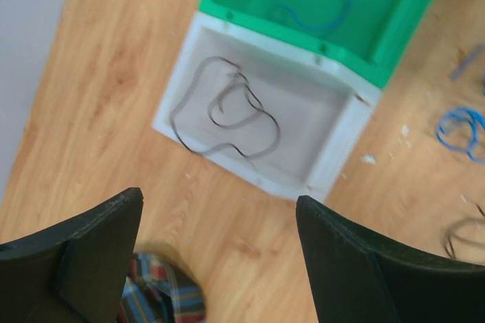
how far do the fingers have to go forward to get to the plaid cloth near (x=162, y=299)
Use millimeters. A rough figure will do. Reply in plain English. The remaining forward travel before the fingers are even with the plaid cloth is 25 mm.
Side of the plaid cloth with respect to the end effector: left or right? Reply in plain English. Measured against the claw, the plaid cloth lies left.
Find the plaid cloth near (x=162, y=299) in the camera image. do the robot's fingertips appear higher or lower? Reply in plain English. The robot's fingertips are higher in the camera image.
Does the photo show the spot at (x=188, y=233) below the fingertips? Yes.
